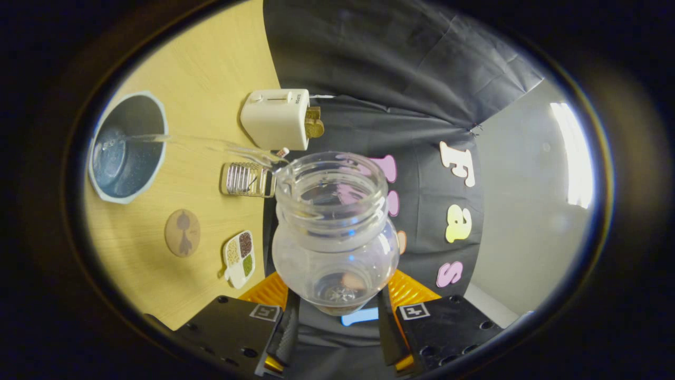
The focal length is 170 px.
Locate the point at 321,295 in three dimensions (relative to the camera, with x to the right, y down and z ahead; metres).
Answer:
(-0.011, 0.062, 0.081)

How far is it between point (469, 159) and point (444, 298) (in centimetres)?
127.8

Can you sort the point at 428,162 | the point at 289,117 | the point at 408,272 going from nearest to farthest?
the point at 289,117 < the point at 408,272 < the point at 428,162

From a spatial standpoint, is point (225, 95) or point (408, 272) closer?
point (225, 95)

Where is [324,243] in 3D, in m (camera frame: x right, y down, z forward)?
(-0.007, 0.022, 0.070)

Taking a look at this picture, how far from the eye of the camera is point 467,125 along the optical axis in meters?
0.955

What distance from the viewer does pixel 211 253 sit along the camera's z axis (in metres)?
0.248

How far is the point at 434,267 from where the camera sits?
2.530ft

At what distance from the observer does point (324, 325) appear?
0.623 metres

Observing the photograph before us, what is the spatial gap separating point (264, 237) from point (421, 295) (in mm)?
714

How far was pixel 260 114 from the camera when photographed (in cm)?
32.1

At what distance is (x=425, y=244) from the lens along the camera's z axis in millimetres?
783

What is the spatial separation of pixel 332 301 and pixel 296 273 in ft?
0.092

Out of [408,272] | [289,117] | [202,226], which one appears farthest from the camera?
[408,272]

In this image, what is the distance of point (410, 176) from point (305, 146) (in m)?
0.572

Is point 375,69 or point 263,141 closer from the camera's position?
point 263,141

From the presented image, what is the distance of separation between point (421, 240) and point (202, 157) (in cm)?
91.8

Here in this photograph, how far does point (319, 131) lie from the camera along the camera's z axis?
1.598ft

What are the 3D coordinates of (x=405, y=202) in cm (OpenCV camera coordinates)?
(31.4, 3.6, 80.4)

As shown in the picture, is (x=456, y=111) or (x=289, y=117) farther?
(x=456, y=111)

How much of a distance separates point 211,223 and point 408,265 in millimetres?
831

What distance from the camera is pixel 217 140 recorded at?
265 millimetres

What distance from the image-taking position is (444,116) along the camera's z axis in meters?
0.913
